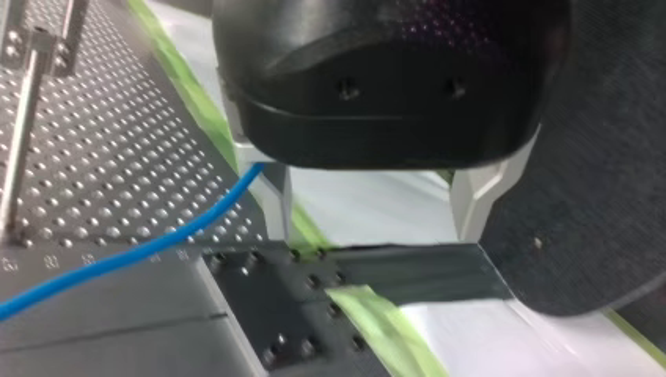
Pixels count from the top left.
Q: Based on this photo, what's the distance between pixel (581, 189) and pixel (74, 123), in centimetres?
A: about 54 cm
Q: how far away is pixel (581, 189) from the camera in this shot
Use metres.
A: about 0.56 m
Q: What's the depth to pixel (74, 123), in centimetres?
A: about 40 cm
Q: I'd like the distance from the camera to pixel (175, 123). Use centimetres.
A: about 48 cm
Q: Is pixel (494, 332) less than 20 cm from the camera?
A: nope
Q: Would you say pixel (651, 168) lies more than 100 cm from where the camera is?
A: nope
